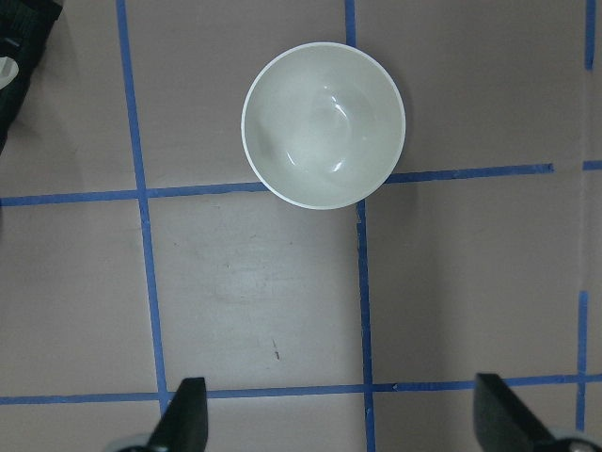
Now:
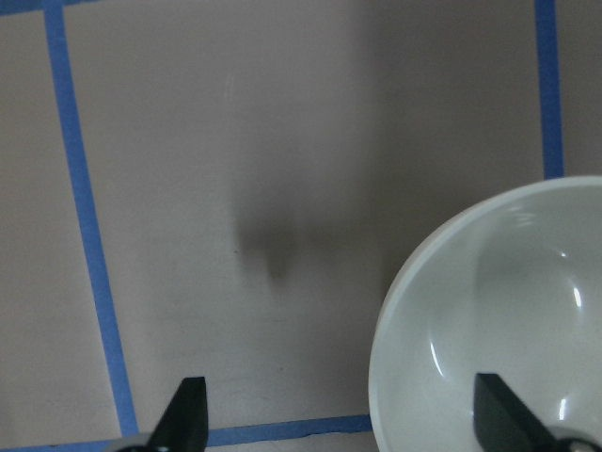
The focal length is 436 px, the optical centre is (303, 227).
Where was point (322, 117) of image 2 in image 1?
[242, 31]
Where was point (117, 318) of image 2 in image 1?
[140, 125]
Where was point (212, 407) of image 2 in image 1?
[183, 173]
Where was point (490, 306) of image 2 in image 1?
[319, 128]
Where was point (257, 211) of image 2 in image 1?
[210, 75]
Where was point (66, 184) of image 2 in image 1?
[121, 56]
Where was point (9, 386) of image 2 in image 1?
[84, 158]
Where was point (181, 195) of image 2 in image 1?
[175, 65]
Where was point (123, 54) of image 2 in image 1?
out of view
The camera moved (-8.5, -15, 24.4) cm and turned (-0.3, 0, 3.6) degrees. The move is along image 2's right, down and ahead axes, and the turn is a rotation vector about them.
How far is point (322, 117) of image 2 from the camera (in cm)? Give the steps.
Same point in image 1: (242, 31)
Lens distortion: small
With the camera's turn undone = (242, 31) rotated by (0.3, 0, -3.6) degrees = (230, 32)
Disparity in x = 230 − 322 = -92 px
Pixels from centre = 230 − 303 = -73 px
Depth = (focal length × move right − pixels from centre × move ahead) / disparity = (436 × (-8.5) − (-73) × 24.4) / (-92) = (-3706 − (-1781.2)) / (-92) = -1924.8 / (-92) = 20.9 cm
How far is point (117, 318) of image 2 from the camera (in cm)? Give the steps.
Same point in image 1: (140, 125)
Lens distortion: small
With the camera's turn undone = (140, 125) rotated by (0.3, 0, -3.6) degrees = (134, 133)
Disparity in y = 133 − 318 = -185 px
Pixels from centre = 133 − 227 = -94 px
Depth = (focal length × move down − pixels from centre × move ahead) / disparity = (436 × (-15) − (-94) × 24.4) / (-185) = (-6540 − (-2293.6)) / (-185) = -4246.4 / (-185) = 23.0 cm
